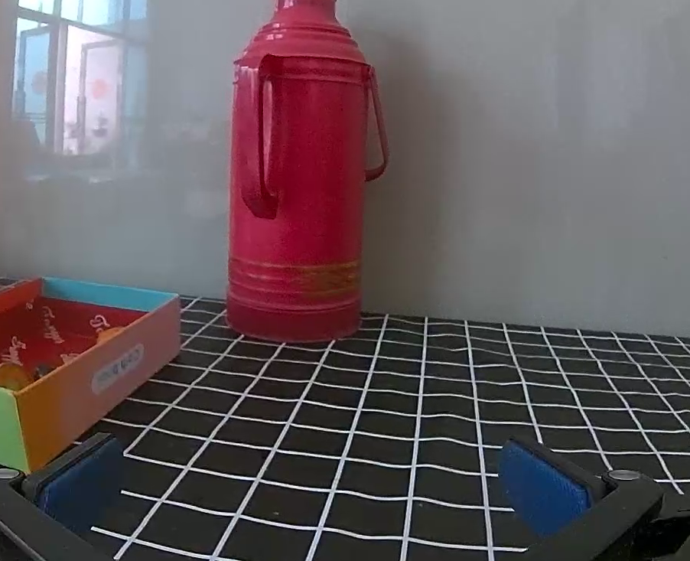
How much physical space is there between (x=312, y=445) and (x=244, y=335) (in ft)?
0.758

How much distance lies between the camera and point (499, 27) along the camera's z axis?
620 mm

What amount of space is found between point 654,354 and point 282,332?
41.3cm

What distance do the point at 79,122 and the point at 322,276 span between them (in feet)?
1.424

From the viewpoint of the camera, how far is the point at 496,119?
64.1 centimetres

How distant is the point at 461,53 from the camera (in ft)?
2.075

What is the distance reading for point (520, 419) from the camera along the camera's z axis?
425 mm

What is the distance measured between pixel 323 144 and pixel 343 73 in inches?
2.86

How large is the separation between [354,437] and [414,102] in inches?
16.49

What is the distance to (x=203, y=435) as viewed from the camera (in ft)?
1.232

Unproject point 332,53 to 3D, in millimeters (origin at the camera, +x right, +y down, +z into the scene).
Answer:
(-10, -217, 519)

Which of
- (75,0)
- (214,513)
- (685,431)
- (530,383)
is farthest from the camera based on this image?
(75,0)

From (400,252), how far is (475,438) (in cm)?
32.6

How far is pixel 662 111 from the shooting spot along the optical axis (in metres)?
0.607

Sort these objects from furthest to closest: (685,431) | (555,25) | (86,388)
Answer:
(555,25) > (685,431) > (86,388)

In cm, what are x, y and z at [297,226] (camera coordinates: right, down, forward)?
(-4.6, -5.2, 54.8)

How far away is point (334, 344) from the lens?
1.864ft

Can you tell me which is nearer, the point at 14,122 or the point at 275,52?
the point at 275,52

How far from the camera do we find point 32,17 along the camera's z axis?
2.280 feet

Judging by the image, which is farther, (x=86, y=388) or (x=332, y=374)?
(x=332, y=374)

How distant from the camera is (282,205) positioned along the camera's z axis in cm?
54.3

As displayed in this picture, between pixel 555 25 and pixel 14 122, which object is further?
pixel 14 122

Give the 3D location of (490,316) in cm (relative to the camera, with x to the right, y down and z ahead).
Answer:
(17.8, 4.3, 68.3)
